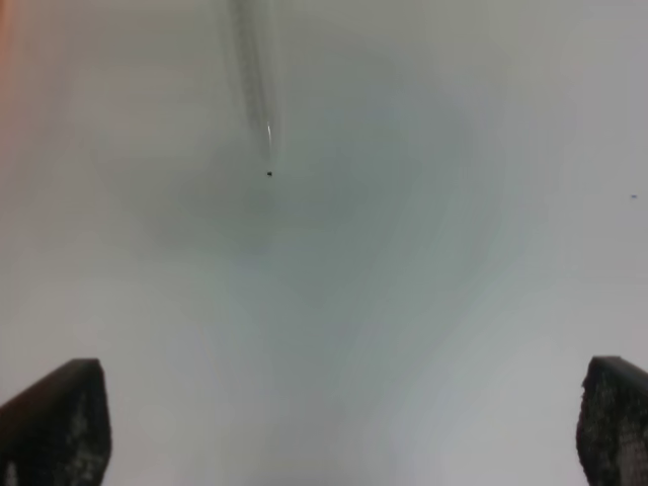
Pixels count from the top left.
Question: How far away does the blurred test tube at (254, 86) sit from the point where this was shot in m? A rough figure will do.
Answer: around 0.35 meters

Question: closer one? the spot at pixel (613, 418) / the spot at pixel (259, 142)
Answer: the spot at pixel (613, 418)

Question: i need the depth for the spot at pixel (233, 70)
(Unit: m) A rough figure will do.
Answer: around 0.35 meters

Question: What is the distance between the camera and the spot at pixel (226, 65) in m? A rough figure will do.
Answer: around 0.35 meters

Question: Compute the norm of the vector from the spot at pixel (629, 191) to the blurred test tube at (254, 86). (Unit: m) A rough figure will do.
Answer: around 0.22 meters

